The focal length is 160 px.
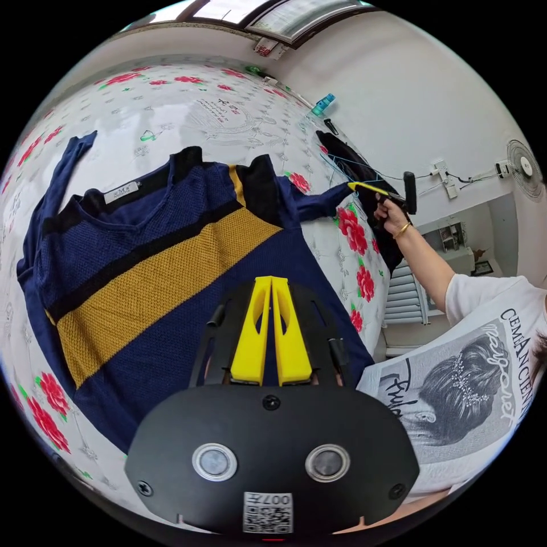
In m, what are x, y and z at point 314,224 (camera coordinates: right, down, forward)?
(0.106, -0.152, 0.428)

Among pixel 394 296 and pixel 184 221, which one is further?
pixel 394 296

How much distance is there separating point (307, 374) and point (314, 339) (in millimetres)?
20

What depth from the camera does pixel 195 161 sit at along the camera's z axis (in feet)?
0.785

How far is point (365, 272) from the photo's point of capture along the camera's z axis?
1.788 ft

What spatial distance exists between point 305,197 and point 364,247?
352 mm

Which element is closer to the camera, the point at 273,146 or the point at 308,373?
the point at 308,373

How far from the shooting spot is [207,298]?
0.226m

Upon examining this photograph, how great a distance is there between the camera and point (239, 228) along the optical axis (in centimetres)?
28.6

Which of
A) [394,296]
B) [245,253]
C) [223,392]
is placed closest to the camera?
[223,392]

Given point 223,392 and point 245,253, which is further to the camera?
point 245,253

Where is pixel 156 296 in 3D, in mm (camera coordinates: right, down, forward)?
(-168, 25, 186)

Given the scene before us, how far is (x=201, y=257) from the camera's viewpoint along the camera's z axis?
0.235 m

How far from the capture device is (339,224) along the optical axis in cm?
51.6

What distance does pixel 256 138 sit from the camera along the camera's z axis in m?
0.395

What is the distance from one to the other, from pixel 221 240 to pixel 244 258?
0.050 metres

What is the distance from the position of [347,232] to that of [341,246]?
9.4cm

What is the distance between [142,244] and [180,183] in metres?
0.133

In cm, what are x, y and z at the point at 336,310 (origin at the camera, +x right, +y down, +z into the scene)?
(14.5, 7.8, 36.6)

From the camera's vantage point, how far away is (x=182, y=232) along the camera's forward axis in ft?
0.731

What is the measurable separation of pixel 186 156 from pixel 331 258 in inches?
16.95

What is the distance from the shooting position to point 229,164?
1.031 ft

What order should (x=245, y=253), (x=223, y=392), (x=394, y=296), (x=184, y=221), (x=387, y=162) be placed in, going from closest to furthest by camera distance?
(x=223, y=392)
(x=184, y=221)
(x=245, y=253)
(x=387, y=162)
(x=394, y=296)
